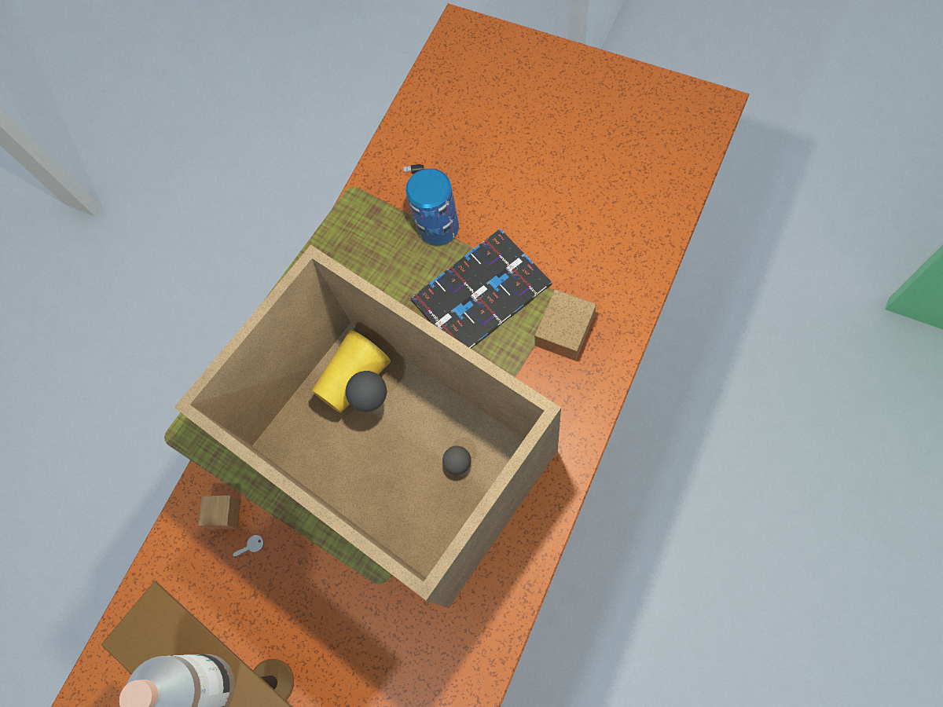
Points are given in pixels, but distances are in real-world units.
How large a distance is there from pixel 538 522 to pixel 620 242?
1.455 feet

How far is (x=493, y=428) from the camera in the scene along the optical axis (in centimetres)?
113.4

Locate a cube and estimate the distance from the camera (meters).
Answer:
[219, 512], 1.089 meters

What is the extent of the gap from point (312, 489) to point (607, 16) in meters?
1.80

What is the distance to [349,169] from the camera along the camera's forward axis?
235.2cm

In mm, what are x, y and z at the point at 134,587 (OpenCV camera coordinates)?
(-467, 325, 1105)

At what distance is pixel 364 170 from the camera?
1303 mm

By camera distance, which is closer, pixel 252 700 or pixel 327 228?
pixel 252 700

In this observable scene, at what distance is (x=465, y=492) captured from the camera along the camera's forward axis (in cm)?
110.7

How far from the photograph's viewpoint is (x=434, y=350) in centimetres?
100.9

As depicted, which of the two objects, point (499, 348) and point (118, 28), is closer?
point (499, 348)

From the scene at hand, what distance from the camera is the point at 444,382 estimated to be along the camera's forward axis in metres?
1.15

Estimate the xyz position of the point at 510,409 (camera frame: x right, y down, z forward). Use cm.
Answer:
(5.0, 7.2, 102.1)

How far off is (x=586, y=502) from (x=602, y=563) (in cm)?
15.0

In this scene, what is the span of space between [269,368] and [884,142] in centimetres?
194.1

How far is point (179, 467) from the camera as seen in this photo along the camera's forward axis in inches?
82.11

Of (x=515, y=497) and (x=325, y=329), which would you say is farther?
(x=325, y=329)

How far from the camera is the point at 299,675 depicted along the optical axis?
1048 millimetres

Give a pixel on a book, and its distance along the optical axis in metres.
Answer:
[482, 290], 1.201 metres
